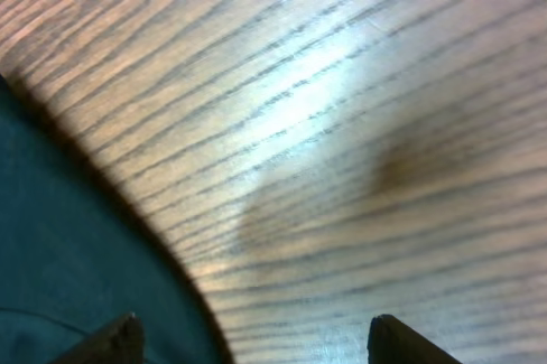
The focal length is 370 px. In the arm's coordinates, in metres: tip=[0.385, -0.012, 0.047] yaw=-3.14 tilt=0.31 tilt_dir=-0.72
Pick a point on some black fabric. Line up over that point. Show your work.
Black fabric: pixel (27, 264)
Where the gripper would land: (287, 256)
Gap right in the image ≈ -0.130 m
Gap up in the image ≈ -0.018 m
Image right, in the arm's axes = (cos(yaw), sin(yaw)) = (cos(-3.14), sin(-3.14)) = (-1.000, -0.002)
Image up, in the arm's axes = (-sin(yaw), cos(yaw)) = (0.002, -1.000)
Move = gap right × image right + gap up × image up = -0.130 × (-1.000, -0.002) + (-0.018) × (0.002, -1.000) = (0.130, 0.018) m
Target = tip + move = (0.385, -0.012) + (0.130, 0.018) = (0.515, 0.006) m
Distance to move = √(0.130² + 0.018²) = 0.131 m
Lined up before the move (within 0.02 m)? 0.131 ≥ 0.02, so no
